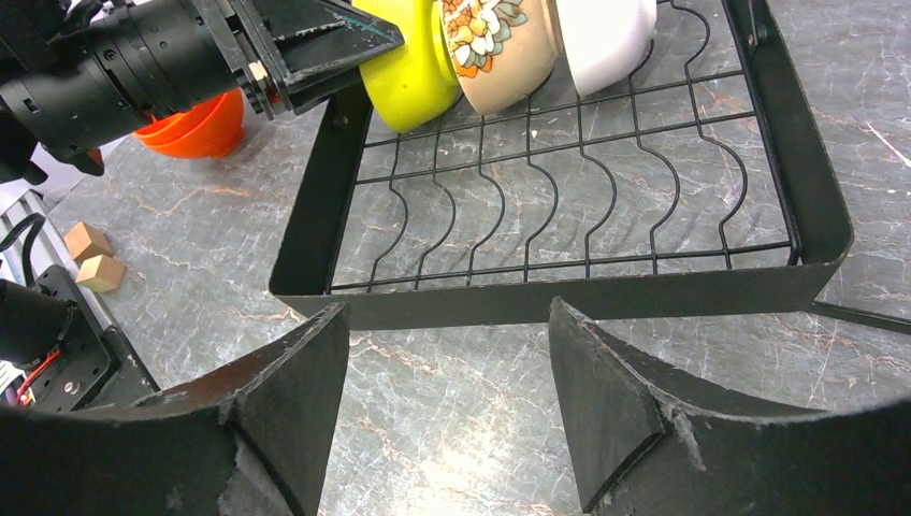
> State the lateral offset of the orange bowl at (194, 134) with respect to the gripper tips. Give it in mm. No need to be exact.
The lateral shift required before the jaws line up with the orange bowl at (194, 134) is 242 mm left.
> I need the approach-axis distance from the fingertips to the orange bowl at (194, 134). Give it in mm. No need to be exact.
Projected onto the approach axis, the distance from the fingertips to the orange bowl at (194, 134) comes to 283 mm.
